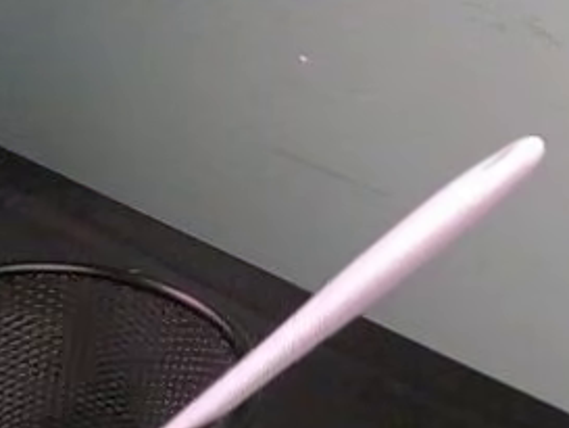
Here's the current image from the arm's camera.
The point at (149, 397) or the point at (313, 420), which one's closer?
The point at (149, 397)
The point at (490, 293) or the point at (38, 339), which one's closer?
The point at (38, 339)
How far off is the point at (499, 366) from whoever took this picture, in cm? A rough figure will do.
Approx. 74 centimeters
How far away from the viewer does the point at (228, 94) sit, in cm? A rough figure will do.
Approx. 80 centimeters
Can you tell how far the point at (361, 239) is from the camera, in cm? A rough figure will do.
Approx. 77 centimeters
